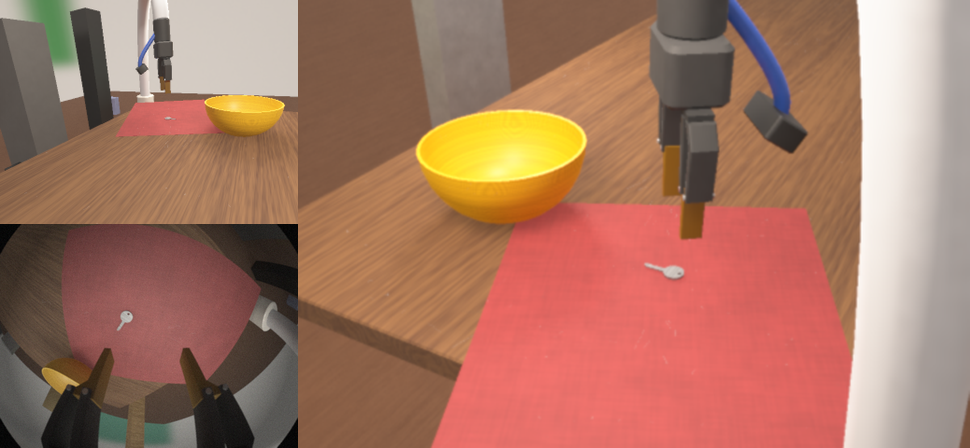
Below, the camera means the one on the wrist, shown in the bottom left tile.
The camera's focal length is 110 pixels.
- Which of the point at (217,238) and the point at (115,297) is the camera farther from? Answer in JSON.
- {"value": "point at (217,238)"}
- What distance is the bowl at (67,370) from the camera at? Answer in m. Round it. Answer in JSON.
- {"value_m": 0.16}
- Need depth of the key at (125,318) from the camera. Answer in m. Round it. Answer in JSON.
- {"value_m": 0.18}
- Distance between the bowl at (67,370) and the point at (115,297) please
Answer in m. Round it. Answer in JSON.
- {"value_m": 0.18}
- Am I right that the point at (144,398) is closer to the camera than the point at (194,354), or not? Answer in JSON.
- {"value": false}
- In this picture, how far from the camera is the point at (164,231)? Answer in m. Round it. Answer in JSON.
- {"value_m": 0.10}
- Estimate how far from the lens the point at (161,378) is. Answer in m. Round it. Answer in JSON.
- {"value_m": 0.27}
